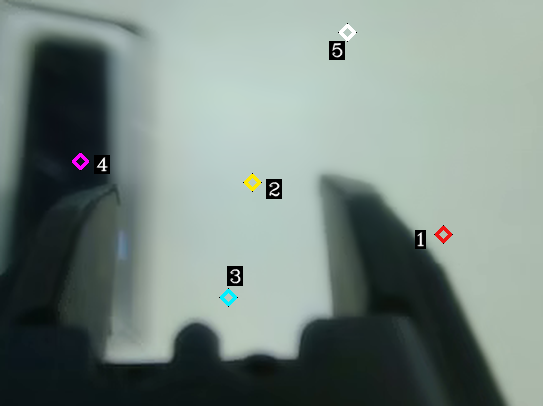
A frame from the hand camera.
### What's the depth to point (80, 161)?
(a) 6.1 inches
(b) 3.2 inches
(a) 6.1 inches

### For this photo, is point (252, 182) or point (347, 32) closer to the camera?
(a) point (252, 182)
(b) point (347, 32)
(a) point (252, 182)

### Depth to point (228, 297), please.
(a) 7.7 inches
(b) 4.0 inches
(a) 7.7 inches

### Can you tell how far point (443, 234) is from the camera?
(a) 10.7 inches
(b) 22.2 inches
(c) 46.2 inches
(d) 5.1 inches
(a) 10.7 inches

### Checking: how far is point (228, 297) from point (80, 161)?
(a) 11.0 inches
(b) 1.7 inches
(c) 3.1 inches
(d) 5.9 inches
(c) 3.1 inches

